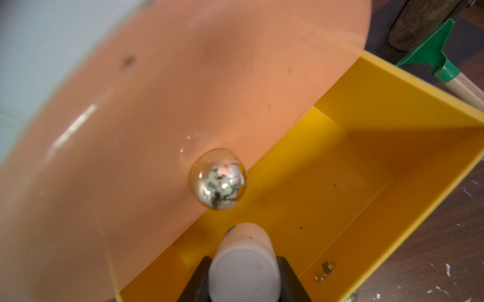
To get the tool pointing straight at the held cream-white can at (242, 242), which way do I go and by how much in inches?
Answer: 0.0 in to the left and 1.0 in up should do it.
